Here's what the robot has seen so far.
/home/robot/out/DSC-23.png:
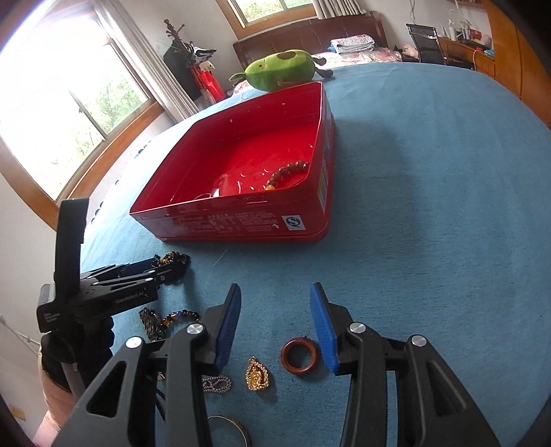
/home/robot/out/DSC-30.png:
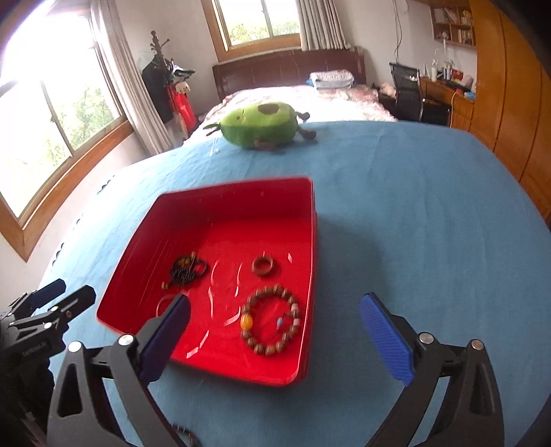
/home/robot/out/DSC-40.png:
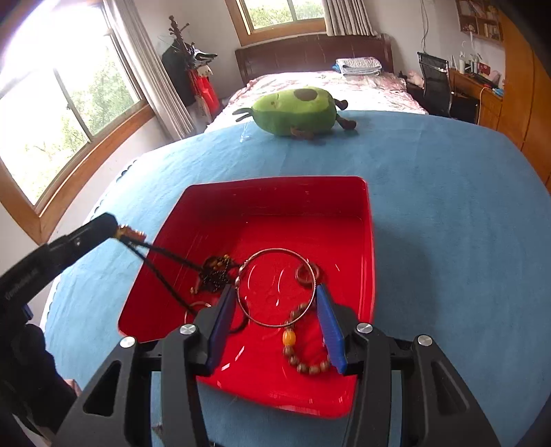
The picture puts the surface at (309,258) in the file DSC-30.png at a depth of 25.9 cm.
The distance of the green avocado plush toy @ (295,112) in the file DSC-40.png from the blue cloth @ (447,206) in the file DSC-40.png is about 32.1 cm.
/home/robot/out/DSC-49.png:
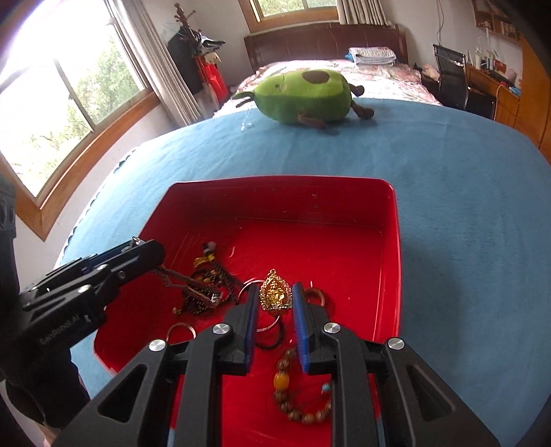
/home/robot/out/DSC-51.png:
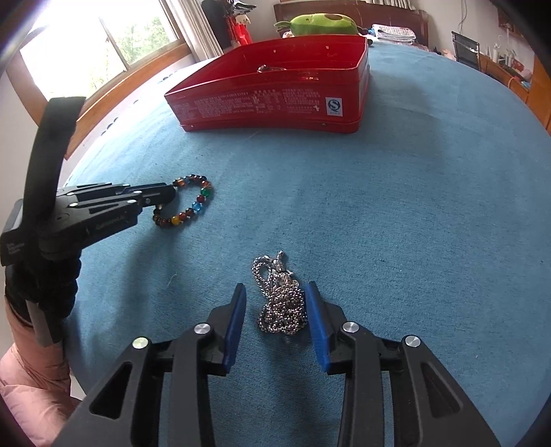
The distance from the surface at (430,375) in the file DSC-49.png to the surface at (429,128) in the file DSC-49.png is 40.7 cm.
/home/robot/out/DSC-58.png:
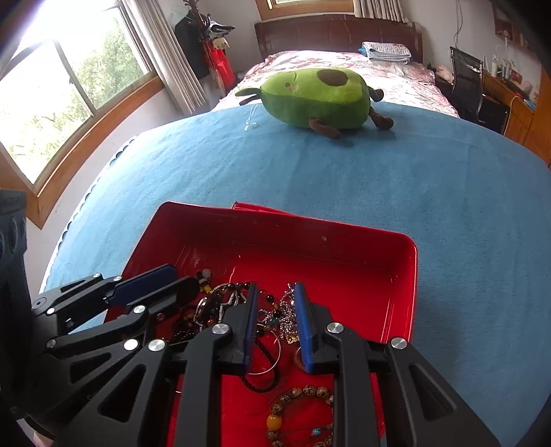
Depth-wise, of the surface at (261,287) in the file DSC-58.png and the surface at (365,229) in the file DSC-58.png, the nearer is the surface at (365,229) in the file DSC-58.png.
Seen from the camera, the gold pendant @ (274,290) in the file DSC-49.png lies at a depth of 12.7 cm.
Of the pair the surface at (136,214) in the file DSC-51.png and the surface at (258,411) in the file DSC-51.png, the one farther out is the surface at (136,214) in the file DSC-51.png.
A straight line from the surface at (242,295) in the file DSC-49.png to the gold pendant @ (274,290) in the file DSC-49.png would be 8.8 cm long.
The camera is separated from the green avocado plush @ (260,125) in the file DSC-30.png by 41.4 cm.
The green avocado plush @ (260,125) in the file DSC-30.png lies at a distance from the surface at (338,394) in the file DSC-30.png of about 47.7 cm.
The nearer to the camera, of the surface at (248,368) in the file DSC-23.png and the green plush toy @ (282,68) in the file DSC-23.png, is the surface at (248,368) in the file DSC-23.png.
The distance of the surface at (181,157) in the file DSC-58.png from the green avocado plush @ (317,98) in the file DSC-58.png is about 28.6 cm.
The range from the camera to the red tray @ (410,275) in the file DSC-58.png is 12.4 cm.
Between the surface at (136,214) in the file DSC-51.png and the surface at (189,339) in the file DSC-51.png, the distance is 11.2 cm.
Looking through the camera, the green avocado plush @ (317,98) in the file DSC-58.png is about 25.9 cm away.
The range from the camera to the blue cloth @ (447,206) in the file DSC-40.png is 23.2 cm.
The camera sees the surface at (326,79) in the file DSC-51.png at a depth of 13.9 cm.
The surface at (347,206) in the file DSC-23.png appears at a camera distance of 19.4 cm.
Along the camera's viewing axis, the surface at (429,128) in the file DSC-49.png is 27.5 cm out.
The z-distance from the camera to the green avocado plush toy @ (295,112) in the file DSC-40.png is 36.7 cm.
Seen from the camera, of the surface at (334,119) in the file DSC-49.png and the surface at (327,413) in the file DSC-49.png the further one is the surface at (334,119) in the file DSC-49.png.
